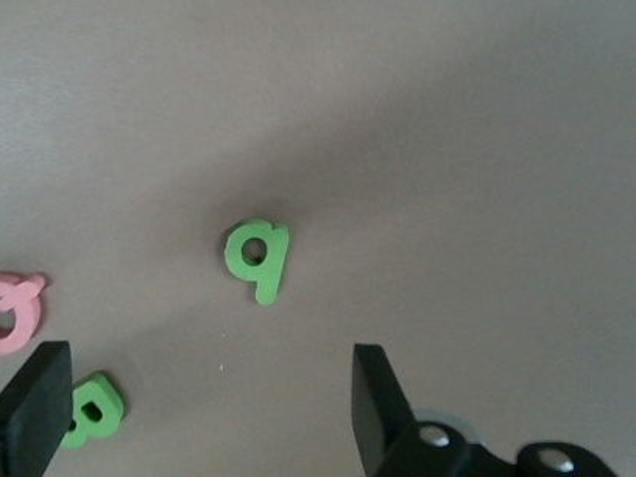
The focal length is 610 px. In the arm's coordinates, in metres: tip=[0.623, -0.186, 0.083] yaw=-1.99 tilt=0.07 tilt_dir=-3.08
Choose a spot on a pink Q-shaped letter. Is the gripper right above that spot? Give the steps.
Pink Q-shaped letter: pixel (16, 292)
Where the gripper would land: (216, 278)
Error right in the image ≈ -0.080 m
Error up in the image ≈ 0.000 m
Image right, in the arm's axes = (cos(yaw), sin(yaw)) = (cos(-1.99), sin(-1.99)) = (-0.407, -0.913)
Image up, in the arm's axes = (-sin(yaw), cos(yaw)) = (0.913, -0.407)
Move = error right × image right + error up × image up = -0.080 × (-0.407, -0.913) + 0.000 × (0.913, -0.407) = (0.033, 0.073) m
Target = tip + move = (0.623, -0.186) + (0.033, 0.073) = (0.656, -0.113) m
Length of the move = √(0.033² + 0.073²) = 0.080 m
Lined up (within 0.02 m)? 0.080 ≥ 0.02, so no
